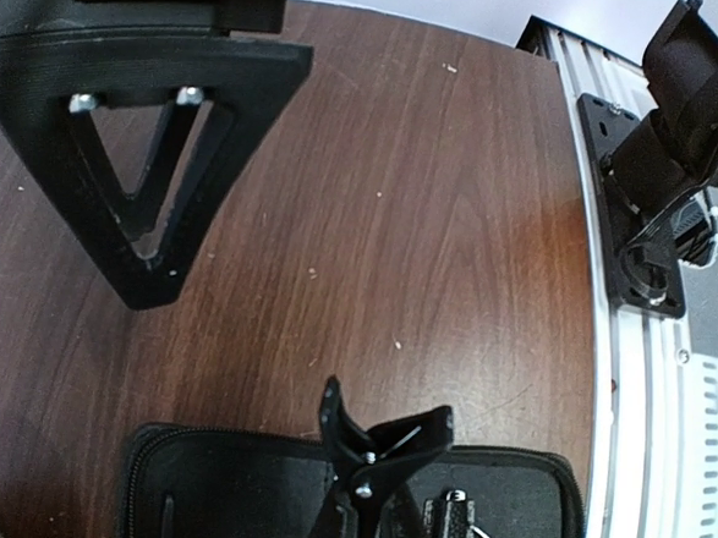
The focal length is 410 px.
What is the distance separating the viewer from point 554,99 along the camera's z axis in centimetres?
30.6

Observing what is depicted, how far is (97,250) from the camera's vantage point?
0.086 meters

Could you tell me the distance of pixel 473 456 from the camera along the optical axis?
17.5 centimetres

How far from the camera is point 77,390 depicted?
17.1cm

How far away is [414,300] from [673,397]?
0.613 ft

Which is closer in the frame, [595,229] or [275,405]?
[275,405]

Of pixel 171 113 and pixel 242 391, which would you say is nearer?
pixel 171 113

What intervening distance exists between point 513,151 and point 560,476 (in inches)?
8.36

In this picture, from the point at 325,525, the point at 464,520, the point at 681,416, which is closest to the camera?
the point at 325,525

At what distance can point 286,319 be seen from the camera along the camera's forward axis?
201 mm

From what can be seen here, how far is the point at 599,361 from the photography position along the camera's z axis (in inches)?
8.31

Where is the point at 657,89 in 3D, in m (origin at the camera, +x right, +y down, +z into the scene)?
(0.180, -0.111, 0.188)

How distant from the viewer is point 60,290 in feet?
0.627

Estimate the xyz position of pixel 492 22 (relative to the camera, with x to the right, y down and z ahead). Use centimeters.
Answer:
(14.0, -26.2, 36.9)

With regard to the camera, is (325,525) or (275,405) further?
(275,405)

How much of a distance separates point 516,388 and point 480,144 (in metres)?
0.163

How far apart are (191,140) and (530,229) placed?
22.2cm

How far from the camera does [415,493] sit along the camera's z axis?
166 mm

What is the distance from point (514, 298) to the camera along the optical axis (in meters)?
0.221

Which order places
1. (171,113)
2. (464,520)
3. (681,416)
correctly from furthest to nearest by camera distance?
(681,416)
(464,520)
(171,113)

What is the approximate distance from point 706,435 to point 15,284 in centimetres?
45.3

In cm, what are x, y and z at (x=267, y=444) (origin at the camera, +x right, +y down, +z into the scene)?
(-4.0, 7.6, 16.6)

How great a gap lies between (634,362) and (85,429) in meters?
0.314
